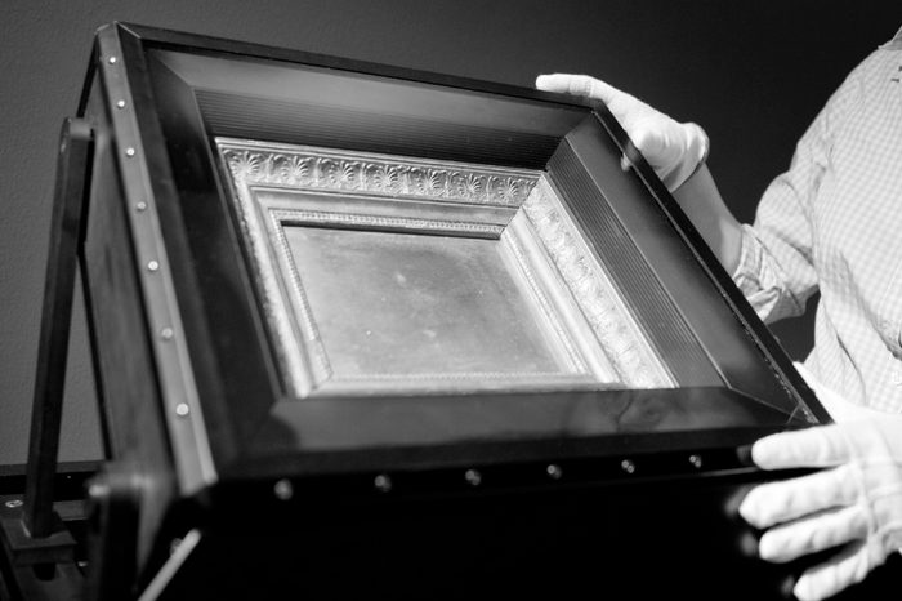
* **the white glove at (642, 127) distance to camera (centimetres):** 113.8
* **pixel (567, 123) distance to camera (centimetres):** 99.2
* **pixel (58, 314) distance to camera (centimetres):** 83.8
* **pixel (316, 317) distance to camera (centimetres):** 78.1
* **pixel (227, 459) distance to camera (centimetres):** 65.0
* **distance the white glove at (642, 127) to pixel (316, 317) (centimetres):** 47.2
